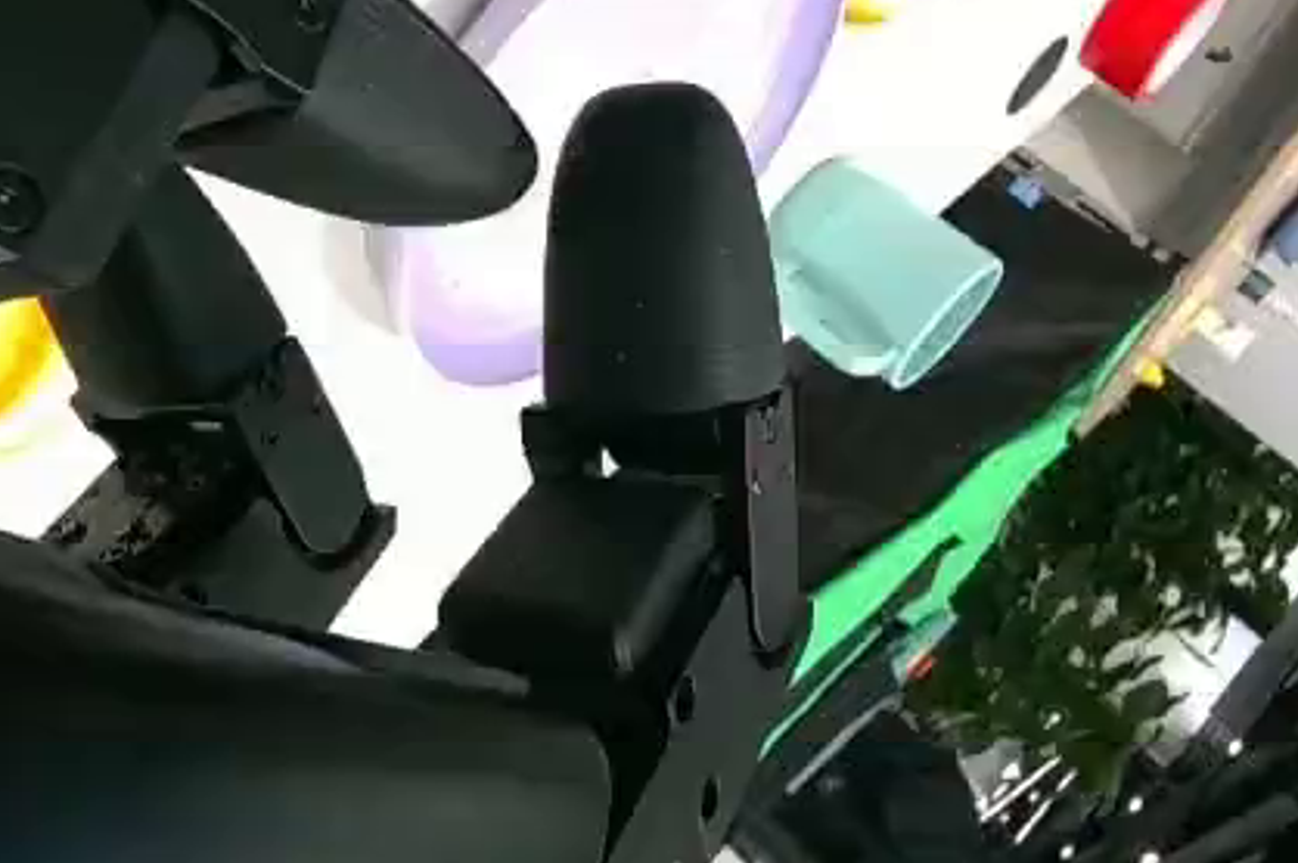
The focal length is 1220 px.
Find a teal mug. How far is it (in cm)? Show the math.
Location: (886, 287)
Edge pixels: (817, 350), (915, 207)
Span in the image = √((915 − 817)² + (350 − 207)²) = 173 px
Actual span ≈ 8.2 cm
Depth = focal length × actual span ÷ span in the image = 1220 × 8.2 ÷ 173 = 57.8 cm
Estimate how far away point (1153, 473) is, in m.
3.60
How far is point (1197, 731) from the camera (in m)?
3.83
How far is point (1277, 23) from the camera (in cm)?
182.7
